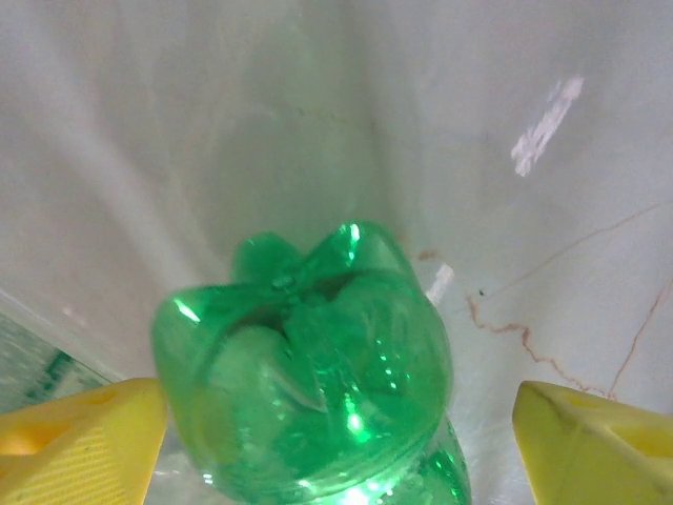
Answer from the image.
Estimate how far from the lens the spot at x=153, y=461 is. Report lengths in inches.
3.5 inches
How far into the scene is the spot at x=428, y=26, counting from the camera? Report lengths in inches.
3.5 inches
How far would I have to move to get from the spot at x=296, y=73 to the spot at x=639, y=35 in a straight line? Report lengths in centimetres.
7.4 centimetres
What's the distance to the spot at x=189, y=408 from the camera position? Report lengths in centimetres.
8.5 centimetres
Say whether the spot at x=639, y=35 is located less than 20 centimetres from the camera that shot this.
yes
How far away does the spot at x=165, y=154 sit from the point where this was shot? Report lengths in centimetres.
10.5 centimetres
